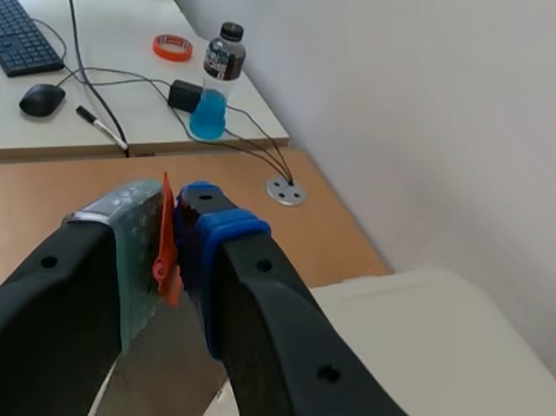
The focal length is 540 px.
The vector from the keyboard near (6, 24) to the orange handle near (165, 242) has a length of 117.0 cm.
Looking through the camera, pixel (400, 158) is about 89.4 cm away.
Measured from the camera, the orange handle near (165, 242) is 12.2 cm away.
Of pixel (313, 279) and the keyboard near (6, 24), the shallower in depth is pixel (313, 279).
